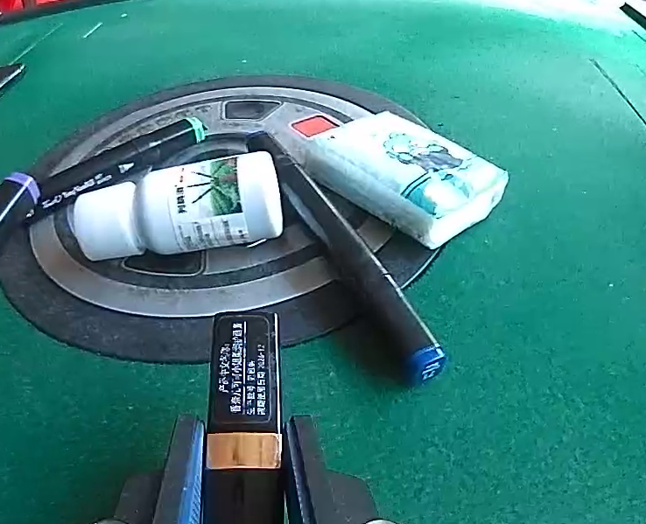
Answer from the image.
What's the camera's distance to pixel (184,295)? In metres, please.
The depth is 0.196 m.
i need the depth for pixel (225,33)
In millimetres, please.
Maybe 418 mm.
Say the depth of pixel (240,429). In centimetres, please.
Somewhere near 11.5 cm.
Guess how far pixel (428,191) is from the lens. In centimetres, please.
About 20.2 cm.
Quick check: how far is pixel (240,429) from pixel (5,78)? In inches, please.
Roughly 16.1 in in a straight line.
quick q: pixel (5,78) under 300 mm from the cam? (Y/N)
N
